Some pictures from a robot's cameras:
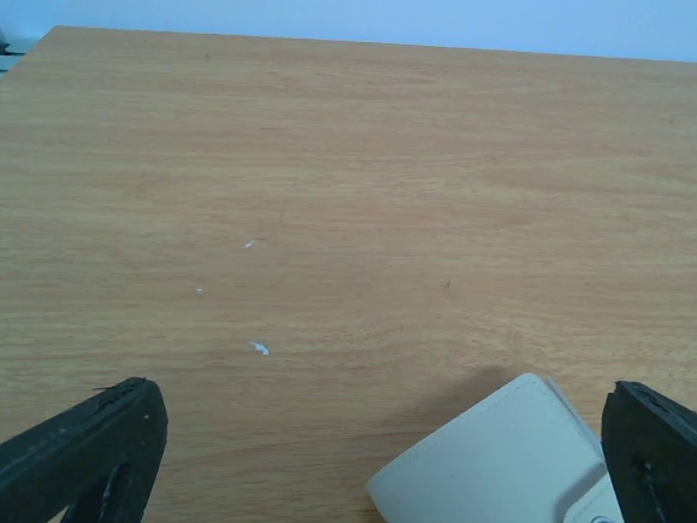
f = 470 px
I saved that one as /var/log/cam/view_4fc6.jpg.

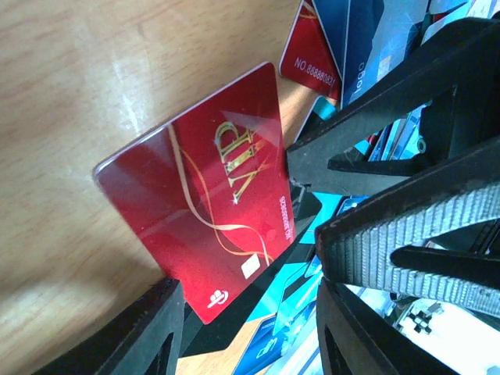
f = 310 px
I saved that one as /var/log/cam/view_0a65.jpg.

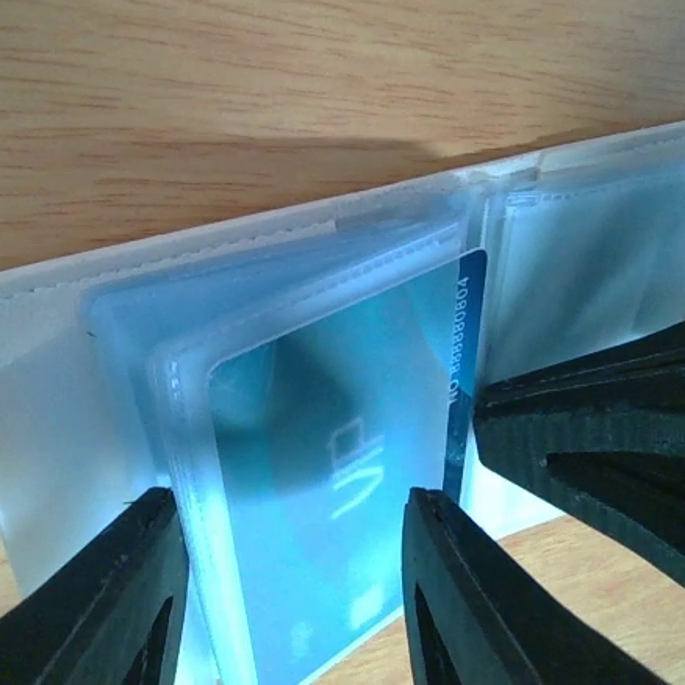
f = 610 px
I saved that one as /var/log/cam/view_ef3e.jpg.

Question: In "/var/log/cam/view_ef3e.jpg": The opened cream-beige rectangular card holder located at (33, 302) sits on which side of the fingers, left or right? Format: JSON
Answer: {"result": "left"}

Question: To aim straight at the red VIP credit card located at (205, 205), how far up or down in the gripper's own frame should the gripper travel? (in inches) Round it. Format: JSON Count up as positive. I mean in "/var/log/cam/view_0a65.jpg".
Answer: {"up_in": 1}

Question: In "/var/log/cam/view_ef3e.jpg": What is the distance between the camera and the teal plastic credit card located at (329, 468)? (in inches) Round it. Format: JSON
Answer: {"result_in": 4}

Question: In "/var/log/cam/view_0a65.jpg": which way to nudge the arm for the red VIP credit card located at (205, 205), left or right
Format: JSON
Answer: {"result": "left"}

